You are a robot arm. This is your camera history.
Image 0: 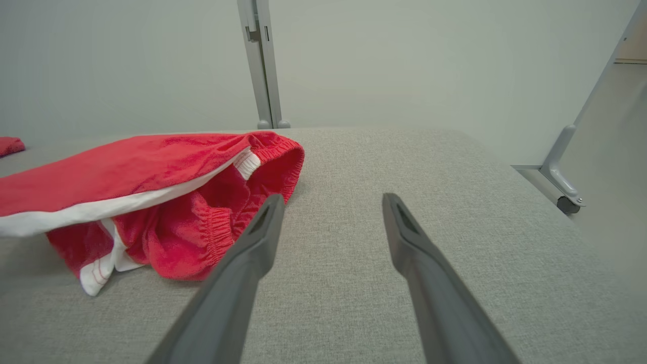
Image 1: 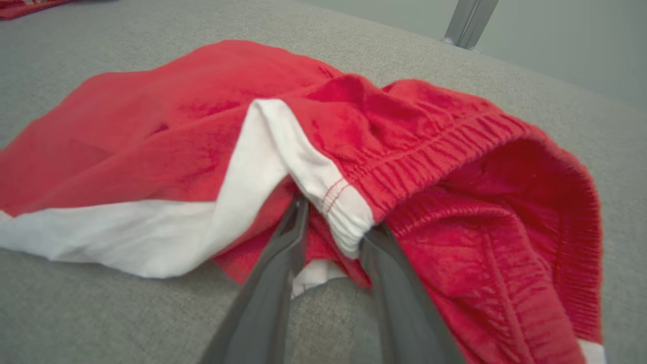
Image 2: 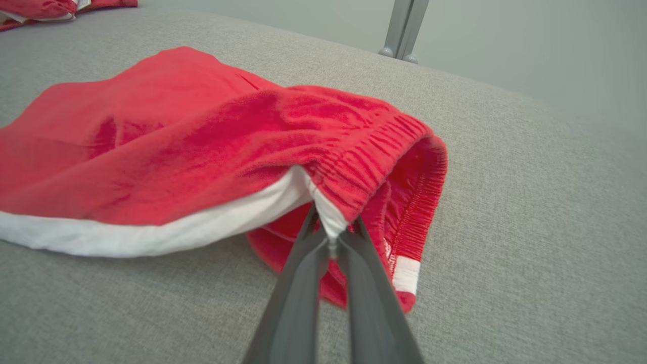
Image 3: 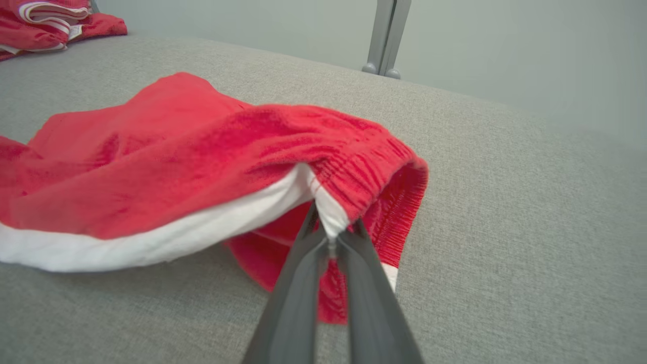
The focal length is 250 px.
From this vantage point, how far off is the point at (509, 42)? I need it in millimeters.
532
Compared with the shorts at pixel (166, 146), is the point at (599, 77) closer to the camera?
no
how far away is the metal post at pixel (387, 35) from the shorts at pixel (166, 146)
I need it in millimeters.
658
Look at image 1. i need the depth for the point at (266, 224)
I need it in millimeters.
92
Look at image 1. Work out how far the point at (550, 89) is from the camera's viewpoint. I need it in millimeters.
241
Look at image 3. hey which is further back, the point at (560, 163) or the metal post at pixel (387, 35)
metal post at pixel (387, 35)
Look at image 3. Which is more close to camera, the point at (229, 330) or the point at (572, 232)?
point at (229, 330)
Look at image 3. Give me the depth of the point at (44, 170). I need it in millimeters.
153
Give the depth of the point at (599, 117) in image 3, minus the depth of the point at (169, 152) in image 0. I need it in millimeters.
331
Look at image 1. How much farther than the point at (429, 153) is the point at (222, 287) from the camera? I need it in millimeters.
33
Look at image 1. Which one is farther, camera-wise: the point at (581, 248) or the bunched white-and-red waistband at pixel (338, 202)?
point at (581, 248)
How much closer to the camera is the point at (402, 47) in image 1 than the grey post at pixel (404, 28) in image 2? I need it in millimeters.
340
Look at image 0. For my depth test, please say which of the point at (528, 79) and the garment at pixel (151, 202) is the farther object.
point at (528, 79)
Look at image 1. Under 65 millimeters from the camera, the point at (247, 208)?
no
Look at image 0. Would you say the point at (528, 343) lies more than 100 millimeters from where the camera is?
yes
